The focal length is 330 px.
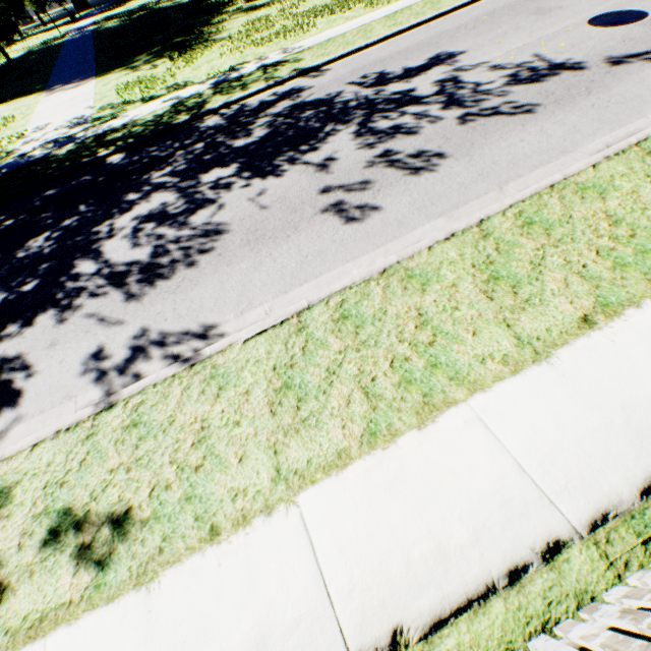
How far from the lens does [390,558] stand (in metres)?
2.45

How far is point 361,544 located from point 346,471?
0.55 metres

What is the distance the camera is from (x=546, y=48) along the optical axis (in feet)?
24.3

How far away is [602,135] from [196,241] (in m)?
6.83

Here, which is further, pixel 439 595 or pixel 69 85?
pixel 69 85

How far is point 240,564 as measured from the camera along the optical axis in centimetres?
263

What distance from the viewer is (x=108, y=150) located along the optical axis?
9547 millimetres

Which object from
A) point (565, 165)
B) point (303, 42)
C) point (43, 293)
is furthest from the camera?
point (303, 42)

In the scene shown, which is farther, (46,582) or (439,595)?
(46,582)

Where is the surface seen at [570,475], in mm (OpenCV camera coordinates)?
(1886, 1157, 2510)

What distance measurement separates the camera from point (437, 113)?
21.9 feet

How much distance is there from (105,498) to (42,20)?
8860cm

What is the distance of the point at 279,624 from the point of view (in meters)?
2.36

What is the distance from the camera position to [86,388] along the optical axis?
14.1ft

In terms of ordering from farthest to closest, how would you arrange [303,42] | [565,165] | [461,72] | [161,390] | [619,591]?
[303,42] → [461,72] → [565,165] → [161,390] → [619,591]

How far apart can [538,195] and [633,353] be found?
2.51m

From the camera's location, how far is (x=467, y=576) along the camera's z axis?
2293 mm

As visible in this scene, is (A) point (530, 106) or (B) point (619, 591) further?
(A) point (530, 106)

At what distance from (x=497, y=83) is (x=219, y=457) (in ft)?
28.7

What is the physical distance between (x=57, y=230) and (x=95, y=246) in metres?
1.73

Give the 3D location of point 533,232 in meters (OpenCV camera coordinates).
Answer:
(2.59, -1.16, 4.06)

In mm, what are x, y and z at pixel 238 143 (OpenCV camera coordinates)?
(-2132, -4452, 7980)

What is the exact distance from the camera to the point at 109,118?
12.0 m
